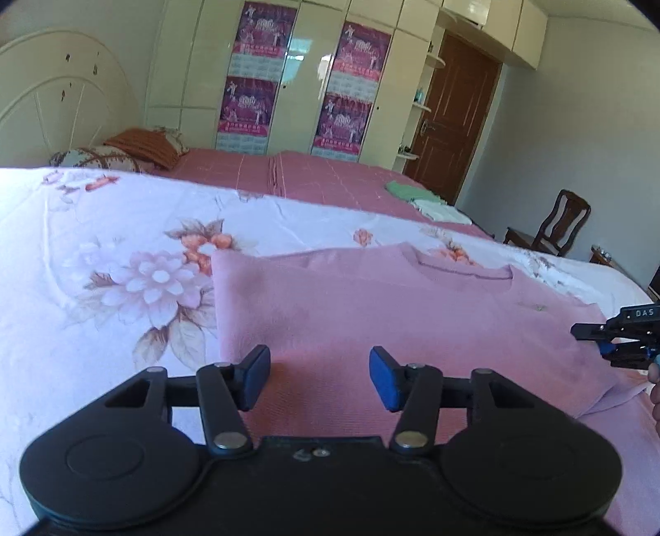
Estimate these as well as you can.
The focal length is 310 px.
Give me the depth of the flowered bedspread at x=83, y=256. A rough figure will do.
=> Depth: 7 inches.
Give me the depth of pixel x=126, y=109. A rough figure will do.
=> Depth: 52 inches.
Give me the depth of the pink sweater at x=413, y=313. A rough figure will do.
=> Depth: 9 inches.
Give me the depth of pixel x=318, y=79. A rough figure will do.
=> Depth: 74 inches.
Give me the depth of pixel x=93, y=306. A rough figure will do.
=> Depth: 6 inches.
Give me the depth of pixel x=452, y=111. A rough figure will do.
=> Depth: 101 inches.
